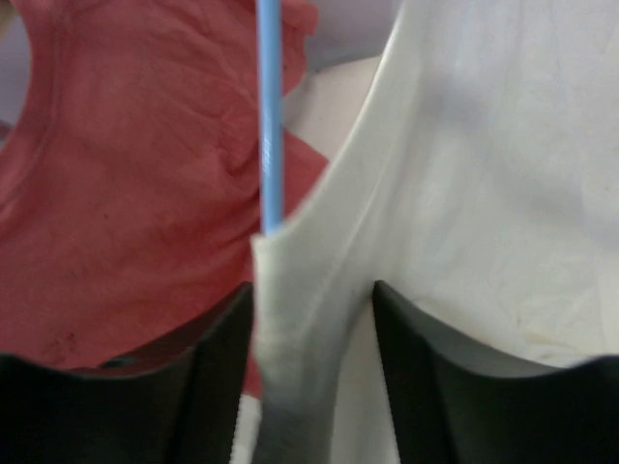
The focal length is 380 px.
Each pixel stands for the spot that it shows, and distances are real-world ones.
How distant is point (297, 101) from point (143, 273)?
1.161 ft

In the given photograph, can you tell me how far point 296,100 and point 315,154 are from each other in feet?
0.41

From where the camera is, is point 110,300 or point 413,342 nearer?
point 413,342

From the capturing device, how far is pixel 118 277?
0.34 m

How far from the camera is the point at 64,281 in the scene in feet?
0.99

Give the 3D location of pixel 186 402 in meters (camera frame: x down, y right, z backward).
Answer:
(0.033, -0.026, -0.075)

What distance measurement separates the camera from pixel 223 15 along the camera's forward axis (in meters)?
0.40

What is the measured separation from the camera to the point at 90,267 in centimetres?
31.8

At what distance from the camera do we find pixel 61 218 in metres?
0.30

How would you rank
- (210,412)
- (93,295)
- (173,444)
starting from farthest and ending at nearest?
(93,295) → (210,412) → (173,444)

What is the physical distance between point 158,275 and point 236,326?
290 mm

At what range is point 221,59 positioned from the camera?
405 millimetres

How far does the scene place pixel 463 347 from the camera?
0.09 meters

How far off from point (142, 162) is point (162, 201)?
0.04m

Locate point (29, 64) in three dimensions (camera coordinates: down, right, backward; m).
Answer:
(-0.130, -0.215, -0.281)

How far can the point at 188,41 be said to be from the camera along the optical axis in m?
0.38

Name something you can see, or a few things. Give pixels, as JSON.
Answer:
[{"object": "light-blue wire hanger", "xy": [270, 116]}]

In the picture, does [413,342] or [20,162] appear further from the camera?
[20,162]
